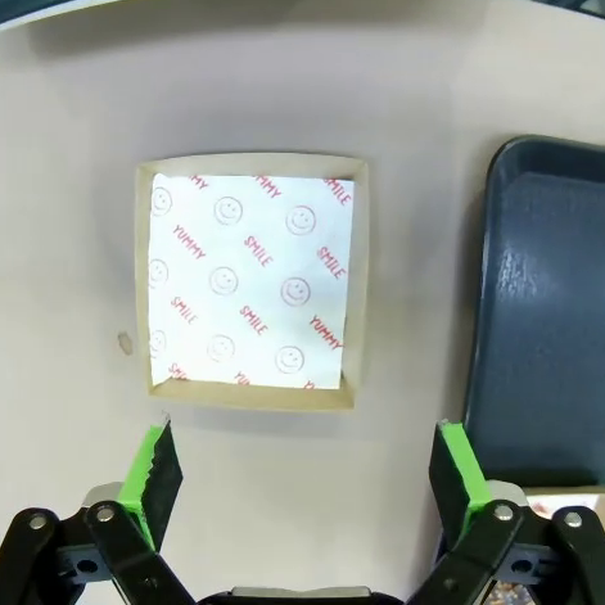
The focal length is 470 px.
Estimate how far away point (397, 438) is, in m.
0.303
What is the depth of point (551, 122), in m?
0.248
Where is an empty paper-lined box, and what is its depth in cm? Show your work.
Position in the image: (252, 280)
Opposite edges: (252, 153), (252, 407)
Apparent span = 407 − 153 = 254 px
True span ≈ 15.3 cm
Depth = focal length × true span / apparent span = 470 × 15.3 / 254 = 28.3 cm
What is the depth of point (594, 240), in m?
0.256
